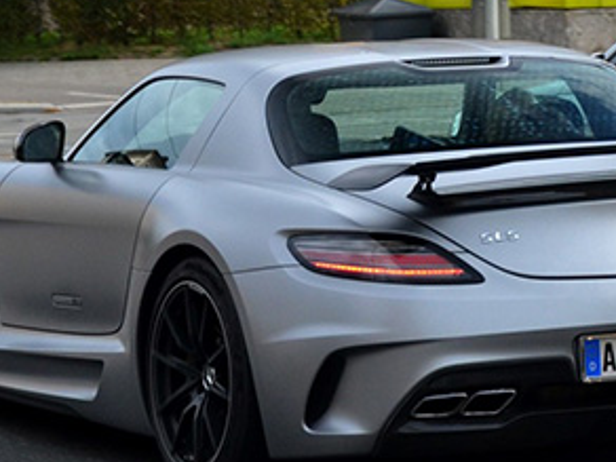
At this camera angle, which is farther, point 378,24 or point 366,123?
point 378,24

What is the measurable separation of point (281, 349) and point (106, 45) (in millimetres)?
29449

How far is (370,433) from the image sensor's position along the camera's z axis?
6.08 metres

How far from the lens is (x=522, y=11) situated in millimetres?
32598

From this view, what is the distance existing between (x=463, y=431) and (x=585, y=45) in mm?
25782

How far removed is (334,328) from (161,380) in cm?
85

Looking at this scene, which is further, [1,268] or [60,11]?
[60,11]

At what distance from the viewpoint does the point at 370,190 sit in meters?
6.32

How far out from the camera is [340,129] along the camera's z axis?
22.6ft

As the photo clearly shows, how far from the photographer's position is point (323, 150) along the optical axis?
6.76 m

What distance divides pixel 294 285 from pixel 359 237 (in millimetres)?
212

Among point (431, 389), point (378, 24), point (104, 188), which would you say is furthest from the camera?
point (378, 24)

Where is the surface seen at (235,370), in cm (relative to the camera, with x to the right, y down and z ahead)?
(-19, 37, 632)

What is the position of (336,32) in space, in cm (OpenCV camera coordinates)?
(45, -315, 3752)

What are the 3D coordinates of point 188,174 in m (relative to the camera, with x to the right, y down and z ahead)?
(-0.35, -0.17, 6.95)

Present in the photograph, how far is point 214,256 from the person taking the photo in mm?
6453

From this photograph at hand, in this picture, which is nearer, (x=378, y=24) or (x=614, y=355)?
(x=614, y=355)

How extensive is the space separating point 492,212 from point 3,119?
19807 millimetres

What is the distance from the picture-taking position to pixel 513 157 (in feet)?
20.7

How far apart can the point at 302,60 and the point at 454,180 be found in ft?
3.67

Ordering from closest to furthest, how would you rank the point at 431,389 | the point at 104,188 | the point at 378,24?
the point at 431,389
the point at 104,188
the point at 378,24

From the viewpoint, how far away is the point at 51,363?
7.43 m

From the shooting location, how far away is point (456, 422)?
6075 mm
